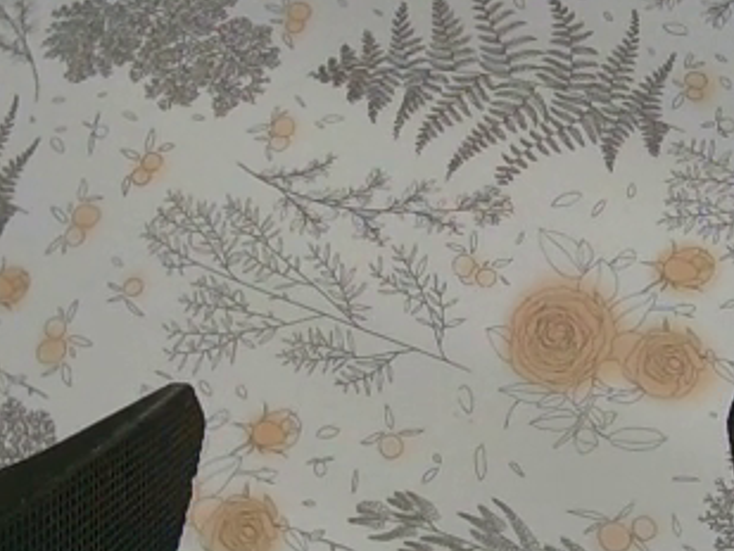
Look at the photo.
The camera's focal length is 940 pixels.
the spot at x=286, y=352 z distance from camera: 38 centimetres
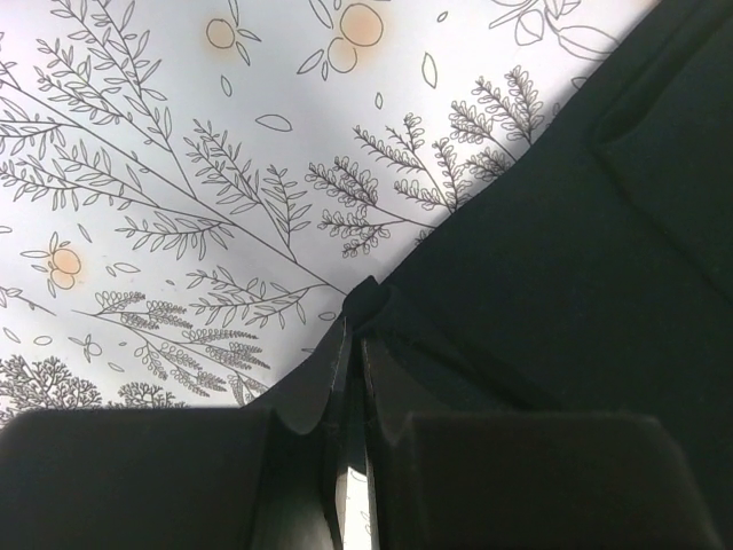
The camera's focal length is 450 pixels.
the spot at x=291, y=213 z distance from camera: 15 centimetres
